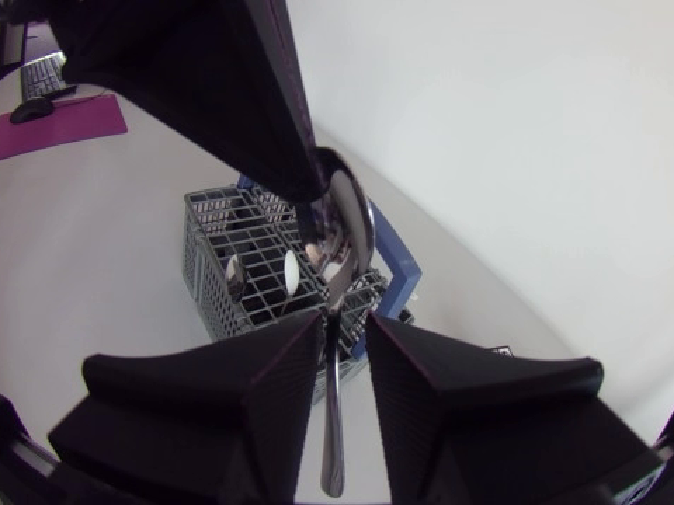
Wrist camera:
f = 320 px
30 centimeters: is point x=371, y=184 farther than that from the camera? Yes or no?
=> yes
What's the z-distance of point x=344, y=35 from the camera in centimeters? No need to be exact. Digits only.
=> 76
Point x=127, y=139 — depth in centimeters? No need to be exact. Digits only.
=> 51
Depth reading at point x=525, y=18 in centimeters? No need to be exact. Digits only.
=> 44
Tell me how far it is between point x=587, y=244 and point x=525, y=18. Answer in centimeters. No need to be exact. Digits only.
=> 50
